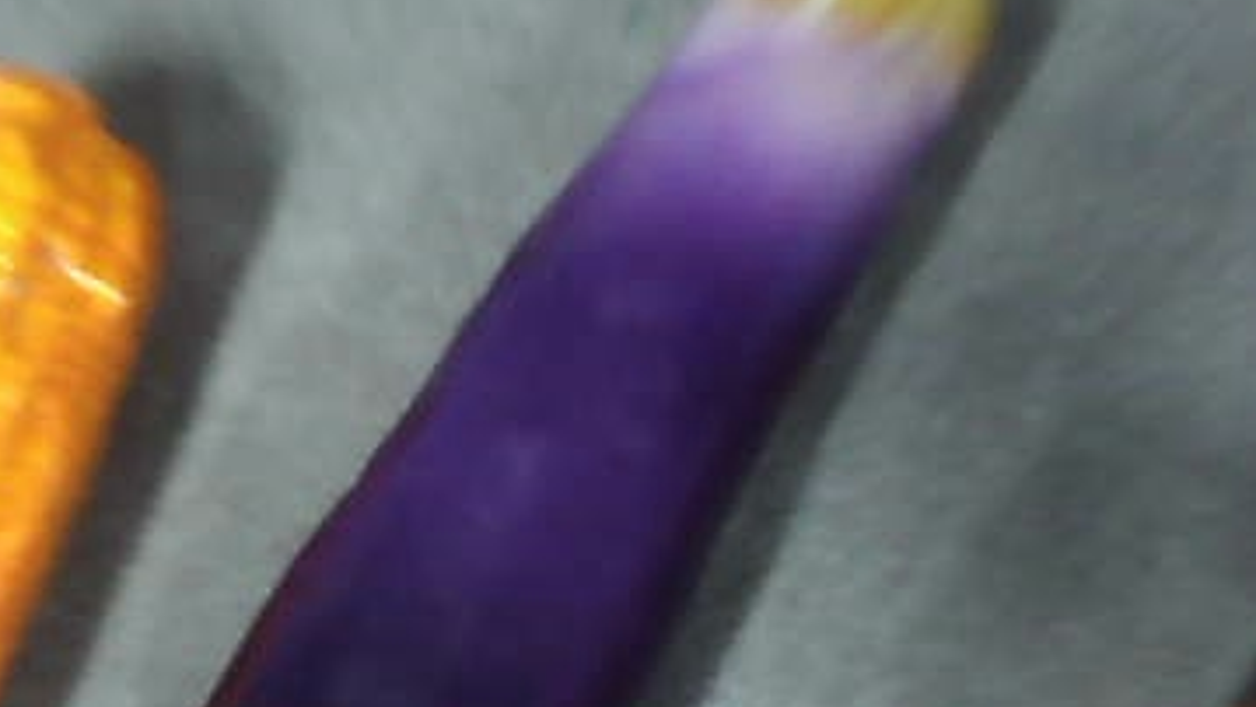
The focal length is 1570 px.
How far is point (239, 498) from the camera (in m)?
0.241
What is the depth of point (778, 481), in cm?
21.5
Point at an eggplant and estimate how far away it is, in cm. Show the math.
Location: (551, 523)
Edge pixels: (421, 389), (707, 545)
Size in pixels = √((707 − 421)² + (545 − 389)²) = 326 px
Real size ≈ 4.1 cm
Distance = focal length × real size / size in pixels = 1570 × 4.1 / 326 = 19.7 cm
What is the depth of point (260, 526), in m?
0.240
